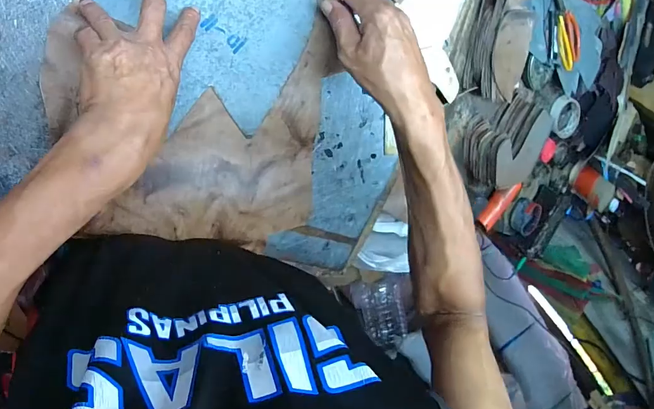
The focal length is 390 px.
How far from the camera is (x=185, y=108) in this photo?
0.352 m

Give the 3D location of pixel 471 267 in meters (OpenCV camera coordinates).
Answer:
(0.143, 0.059, 0.358)

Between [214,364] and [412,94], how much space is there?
0.251 meters

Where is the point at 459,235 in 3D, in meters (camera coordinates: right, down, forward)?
(0.126, 0.028, 0.350)

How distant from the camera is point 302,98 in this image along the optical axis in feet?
1.302

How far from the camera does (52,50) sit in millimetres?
265

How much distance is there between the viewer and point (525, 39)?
1.555 feet

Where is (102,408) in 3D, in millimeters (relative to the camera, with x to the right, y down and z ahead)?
(-120, 120, 173)

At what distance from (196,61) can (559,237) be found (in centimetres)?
105.6

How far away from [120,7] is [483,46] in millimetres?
450

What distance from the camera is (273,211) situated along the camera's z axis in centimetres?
43.7

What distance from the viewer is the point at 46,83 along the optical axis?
274 millimetres

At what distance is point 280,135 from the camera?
1.346 feet

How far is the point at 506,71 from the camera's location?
488 mm

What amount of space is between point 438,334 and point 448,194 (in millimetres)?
139

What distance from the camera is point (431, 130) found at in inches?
12.40
